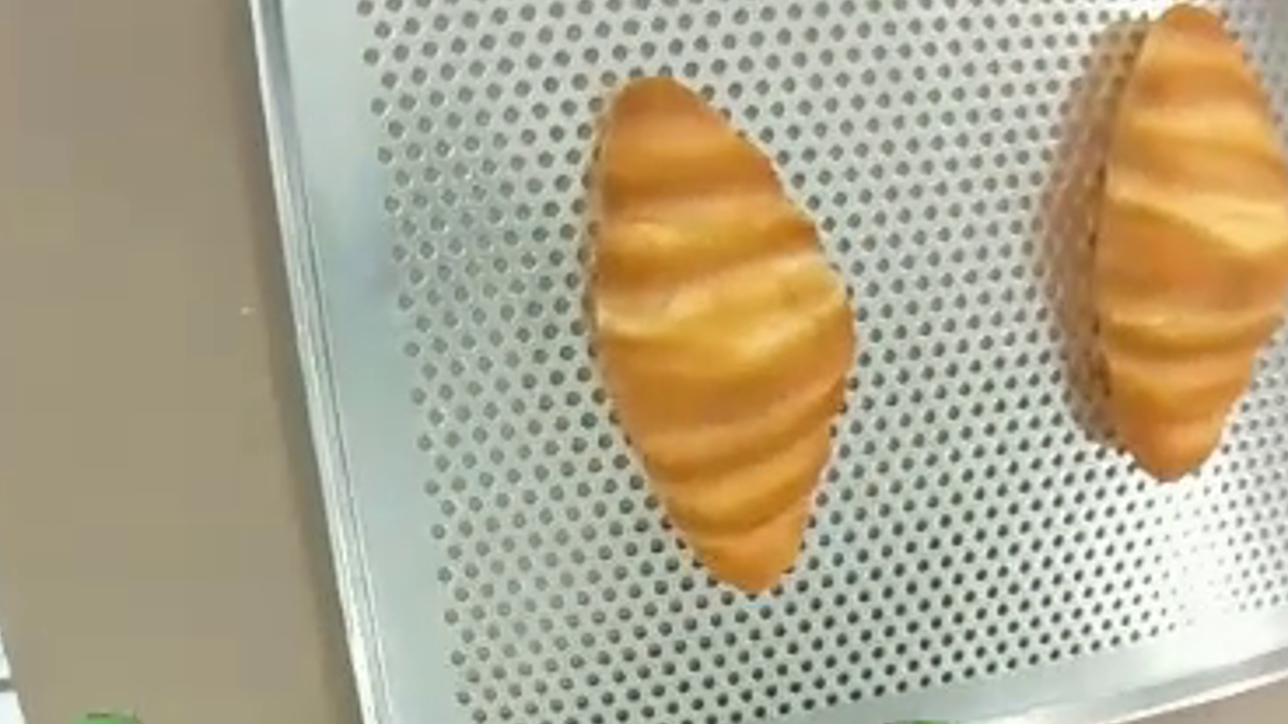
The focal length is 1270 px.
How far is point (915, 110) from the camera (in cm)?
35.8
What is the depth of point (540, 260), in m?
0.359
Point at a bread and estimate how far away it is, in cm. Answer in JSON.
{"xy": [719, 302], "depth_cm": 31.8}
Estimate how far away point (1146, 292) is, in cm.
34.0
